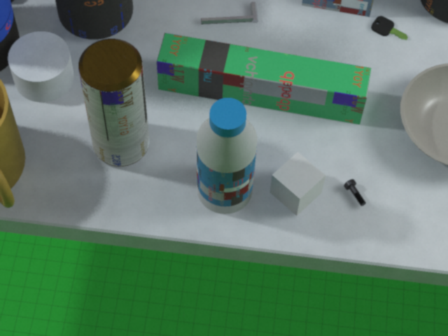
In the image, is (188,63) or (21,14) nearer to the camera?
(188,63)

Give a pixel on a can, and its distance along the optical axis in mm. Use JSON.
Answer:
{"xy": [115, 101], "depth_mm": 834}

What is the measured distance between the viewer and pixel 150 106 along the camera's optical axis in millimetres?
967

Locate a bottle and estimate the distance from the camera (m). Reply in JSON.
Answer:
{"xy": [226, 157], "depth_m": 0.830}

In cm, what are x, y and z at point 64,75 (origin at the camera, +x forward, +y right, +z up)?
(95.0, -15.1, 8.7)

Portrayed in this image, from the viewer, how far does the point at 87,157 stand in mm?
939

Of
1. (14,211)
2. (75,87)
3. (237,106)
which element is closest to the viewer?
(237,106)

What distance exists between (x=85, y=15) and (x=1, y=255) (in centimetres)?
87.0

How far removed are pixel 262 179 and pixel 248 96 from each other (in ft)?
0.27

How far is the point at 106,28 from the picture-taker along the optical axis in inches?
38.80

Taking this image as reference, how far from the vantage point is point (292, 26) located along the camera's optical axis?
1.02 meters

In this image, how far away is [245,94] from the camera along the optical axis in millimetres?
954

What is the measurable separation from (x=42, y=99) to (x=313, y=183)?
27.4 cm

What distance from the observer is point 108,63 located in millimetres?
829

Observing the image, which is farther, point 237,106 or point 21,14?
point 21,14

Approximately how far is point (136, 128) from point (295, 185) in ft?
0.49

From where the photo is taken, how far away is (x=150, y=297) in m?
1.71

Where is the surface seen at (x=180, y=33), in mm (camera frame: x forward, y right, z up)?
(1010, -43, 134)

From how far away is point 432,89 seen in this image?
0.97 metres
